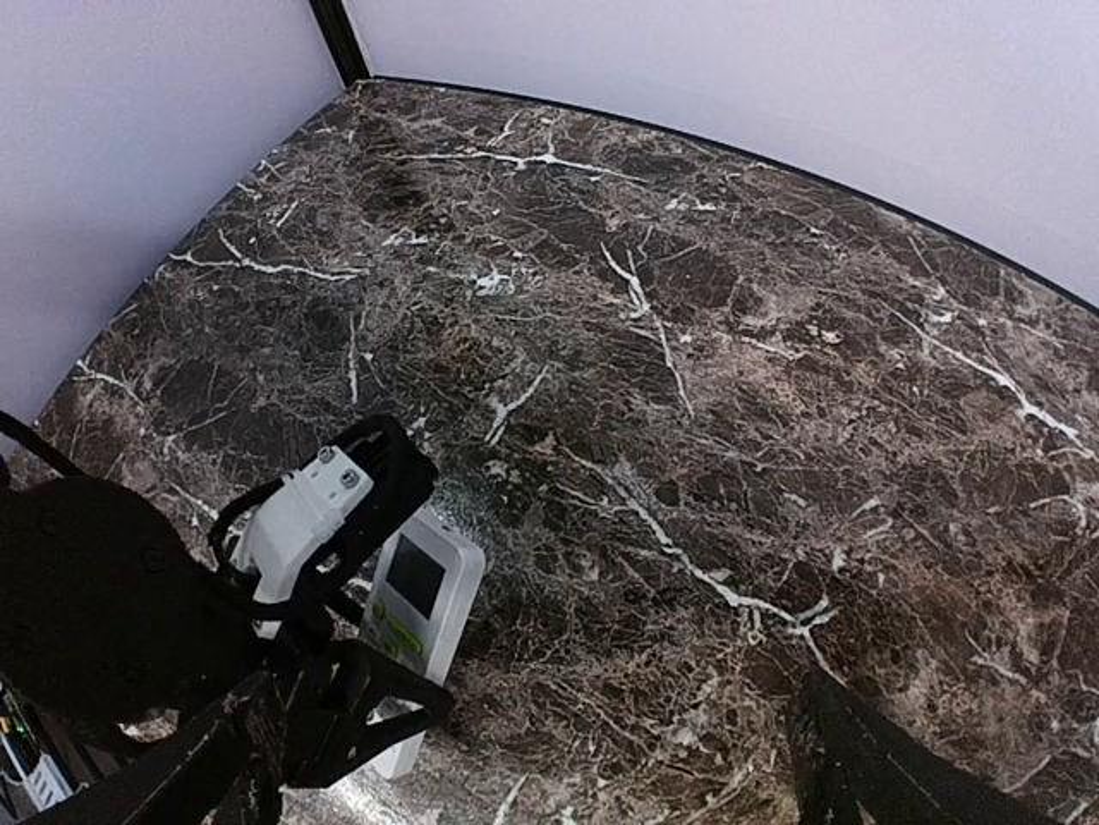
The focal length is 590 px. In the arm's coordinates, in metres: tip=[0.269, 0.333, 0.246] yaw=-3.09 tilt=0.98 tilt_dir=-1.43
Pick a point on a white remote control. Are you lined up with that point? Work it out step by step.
White remote control: pixel (430, 574)
Spot straight below the gripper: (590, 720)
Offset right in the picture ≈ -0.065 m
Offset up in the picture ≈ 0.063 m
Picture right, in the arm's axes = (cos(yaw), sin(yaw)) = (cos(-3.09), sin(-3.09)) = (-0.999, -0.052)
Picture up, in the arm's axes = (-sin(yaw), cos(yaw)) = (0.052, -0.999)
Move = offset right × picture right + offset up × picture up = -0.065 × (-0.999, -0.052) + 0.063 × (0.052, -0.999) = (0.068, -0.060) m
New position = tip + move = (0.269, 0.333) + (0.068, -0.060) = (0.337, 0.273) m
Distance to move = √(0.068² + (-0.060)²) = 0.091 m
Lined up (within 0.02 m)? 0.091 ≥ 0.02, so no
